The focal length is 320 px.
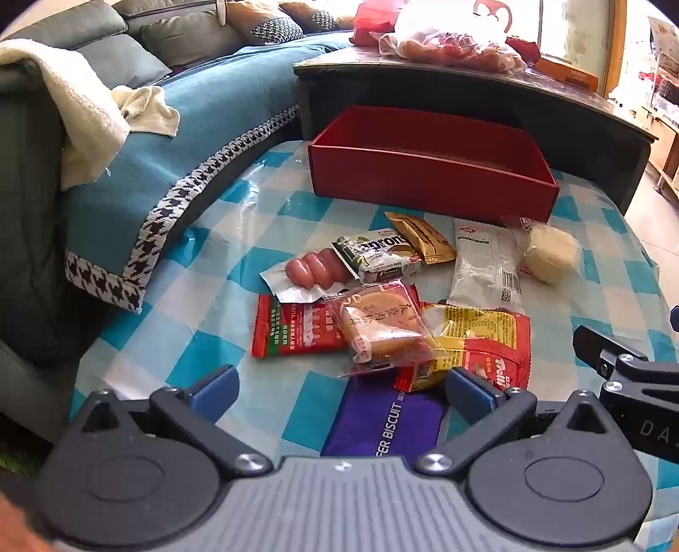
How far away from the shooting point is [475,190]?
305 millimetres

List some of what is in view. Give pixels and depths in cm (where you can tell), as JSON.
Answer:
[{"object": "red-and-yellow Trolli bag", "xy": [479, 339], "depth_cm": 20.5}, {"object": "clear-wrapped cake", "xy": [377, 331]}, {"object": "purple biscuit pack", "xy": [382, 420], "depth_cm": 19.5}, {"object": "blue-checked tablecloth", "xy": [203, 314], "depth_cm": 26.5}, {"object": "blue cover", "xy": [205, 116], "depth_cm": 32.2}, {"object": "empty red box", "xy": [429, 169], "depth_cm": 30.6}]

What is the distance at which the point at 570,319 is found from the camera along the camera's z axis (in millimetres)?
241

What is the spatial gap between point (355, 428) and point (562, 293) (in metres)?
0.24

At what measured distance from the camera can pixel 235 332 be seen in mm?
253

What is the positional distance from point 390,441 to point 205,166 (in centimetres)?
34.3

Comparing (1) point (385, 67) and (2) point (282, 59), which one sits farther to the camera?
(2) point (282, 59)

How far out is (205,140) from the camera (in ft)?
1.06

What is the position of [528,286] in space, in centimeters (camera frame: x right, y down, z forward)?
(18.3, -0.8, 27.0)

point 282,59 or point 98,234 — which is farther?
point 282,59

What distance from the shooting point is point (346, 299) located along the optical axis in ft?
0.77

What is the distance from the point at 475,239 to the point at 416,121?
248mm

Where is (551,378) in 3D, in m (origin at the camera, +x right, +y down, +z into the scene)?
(0.171, 0.068, 0.210)

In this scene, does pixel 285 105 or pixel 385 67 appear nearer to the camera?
pixel 385 67

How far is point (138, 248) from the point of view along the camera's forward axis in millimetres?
228

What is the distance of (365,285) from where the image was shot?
0.861 feet

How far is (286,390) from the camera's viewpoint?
22.3 cm
